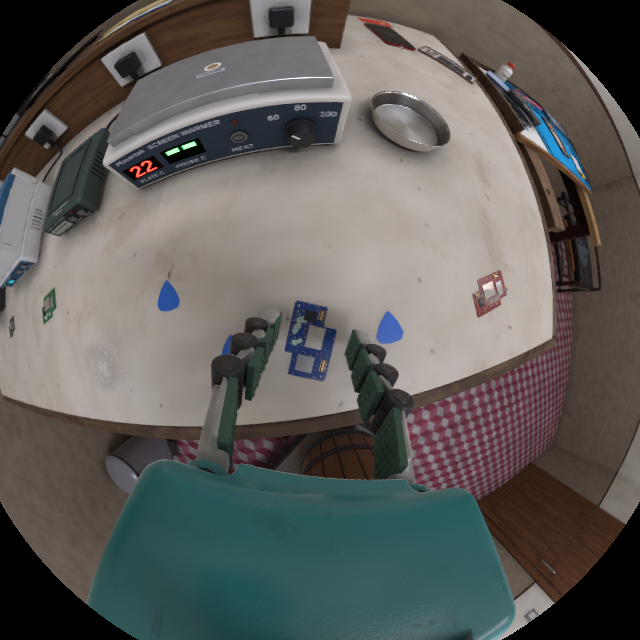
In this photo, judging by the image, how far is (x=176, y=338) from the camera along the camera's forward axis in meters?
0.18

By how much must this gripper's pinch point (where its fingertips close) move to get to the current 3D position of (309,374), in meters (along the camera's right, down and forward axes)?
(-0.005, 0.030, 0.040)

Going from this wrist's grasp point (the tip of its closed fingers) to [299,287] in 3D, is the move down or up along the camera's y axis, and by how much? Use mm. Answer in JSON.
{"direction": "up", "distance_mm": 45}

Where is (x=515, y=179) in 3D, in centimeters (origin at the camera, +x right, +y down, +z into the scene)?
(31.4, -22.6, 20.4)

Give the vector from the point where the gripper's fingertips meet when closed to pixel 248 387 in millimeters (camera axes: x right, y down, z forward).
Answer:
(-30, 14, -52)

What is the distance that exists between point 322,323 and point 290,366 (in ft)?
0.15

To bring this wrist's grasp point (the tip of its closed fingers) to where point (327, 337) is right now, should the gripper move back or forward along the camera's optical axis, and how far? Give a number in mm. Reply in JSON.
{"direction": "forward", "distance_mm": 40}

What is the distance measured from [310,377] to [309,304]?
6.3 cm

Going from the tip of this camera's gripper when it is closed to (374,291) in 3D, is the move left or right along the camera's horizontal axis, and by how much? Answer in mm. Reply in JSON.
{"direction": "right", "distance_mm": 52}

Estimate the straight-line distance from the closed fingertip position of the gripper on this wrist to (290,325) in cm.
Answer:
4.4

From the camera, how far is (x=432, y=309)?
19.7 centimetres

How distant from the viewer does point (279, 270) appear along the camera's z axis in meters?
0.18

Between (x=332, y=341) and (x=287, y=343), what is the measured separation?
3.8 centimetres

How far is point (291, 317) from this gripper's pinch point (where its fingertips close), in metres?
0.05

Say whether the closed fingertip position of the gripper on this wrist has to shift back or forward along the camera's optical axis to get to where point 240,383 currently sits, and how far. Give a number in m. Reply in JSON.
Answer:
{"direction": "back", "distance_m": 0.060}

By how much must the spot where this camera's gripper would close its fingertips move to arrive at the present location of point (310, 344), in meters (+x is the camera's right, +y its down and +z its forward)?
(-0.004, 0.003, 0.037)

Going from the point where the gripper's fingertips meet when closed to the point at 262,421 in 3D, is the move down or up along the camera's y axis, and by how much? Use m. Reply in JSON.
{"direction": "down", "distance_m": 0.078}

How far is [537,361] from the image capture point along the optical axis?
3.671 ft

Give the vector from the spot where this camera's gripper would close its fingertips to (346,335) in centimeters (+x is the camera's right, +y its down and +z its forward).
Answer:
(2.7, -0.4, 4.2)

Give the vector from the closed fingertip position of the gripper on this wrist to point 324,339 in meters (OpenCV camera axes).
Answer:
(0.008, -0.001, 0.040)
